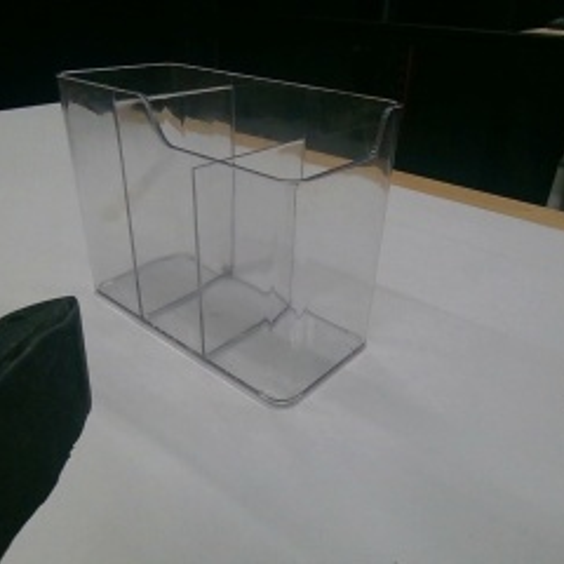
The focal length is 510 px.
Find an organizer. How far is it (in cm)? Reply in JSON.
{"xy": [266, 247], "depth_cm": 15.5}
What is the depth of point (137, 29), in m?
1.222
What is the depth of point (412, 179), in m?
0.483
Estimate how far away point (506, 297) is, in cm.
26.3
